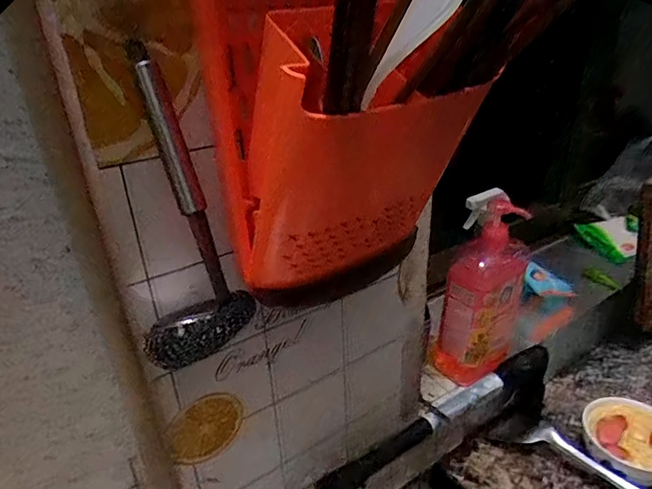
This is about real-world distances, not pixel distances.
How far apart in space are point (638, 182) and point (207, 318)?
3.675ft

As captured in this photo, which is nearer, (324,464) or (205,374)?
(205,374)

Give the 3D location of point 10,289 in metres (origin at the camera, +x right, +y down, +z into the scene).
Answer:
(-0.207, 0.030, 0.314)

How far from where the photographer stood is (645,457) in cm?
67.5

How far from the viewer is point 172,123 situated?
0.309 metres

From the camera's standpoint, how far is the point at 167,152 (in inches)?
12.26

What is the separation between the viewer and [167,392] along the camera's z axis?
41.1 centimetres

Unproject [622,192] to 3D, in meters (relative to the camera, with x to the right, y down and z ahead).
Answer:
(0.700, -0.122, 1.132)

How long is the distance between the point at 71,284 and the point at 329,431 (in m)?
0.349

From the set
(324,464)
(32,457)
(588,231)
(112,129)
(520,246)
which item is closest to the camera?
(112,129)

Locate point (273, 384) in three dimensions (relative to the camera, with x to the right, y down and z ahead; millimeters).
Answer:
(-53, 142, 487)

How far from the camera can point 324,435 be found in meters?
0.559

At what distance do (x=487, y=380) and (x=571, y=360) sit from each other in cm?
32.2

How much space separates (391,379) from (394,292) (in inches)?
5.07

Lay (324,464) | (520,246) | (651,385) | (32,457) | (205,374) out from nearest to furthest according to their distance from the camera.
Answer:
(32,457)
(205,374)
(324,464)
(520,246)
(651,385)

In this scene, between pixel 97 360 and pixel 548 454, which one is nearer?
pixel 97 360

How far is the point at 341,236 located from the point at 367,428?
35.5 cm

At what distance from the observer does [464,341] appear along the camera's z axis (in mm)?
690

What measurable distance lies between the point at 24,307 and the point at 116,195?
0.096 m

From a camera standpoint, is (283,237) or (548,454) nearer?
(283,237)

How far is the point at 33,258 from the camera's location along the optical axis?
315 mm

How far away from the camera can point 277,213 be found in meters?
0.330

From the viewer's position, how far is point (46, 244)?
0.317 metres
